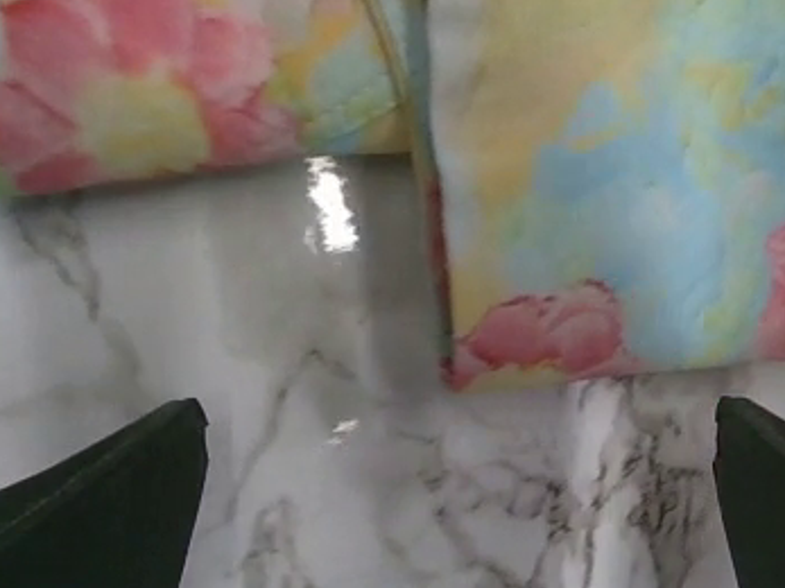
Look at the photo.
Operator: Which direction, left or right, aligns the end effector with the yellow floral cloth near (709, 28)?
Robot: right
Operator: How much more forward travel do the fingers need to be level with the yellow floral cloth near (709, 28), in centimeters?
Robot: 3.6
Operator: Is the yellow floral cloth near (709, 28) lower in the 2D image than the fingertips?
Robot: no
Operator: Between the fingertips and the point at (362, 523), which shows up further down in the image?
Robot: the point at (362, 523)
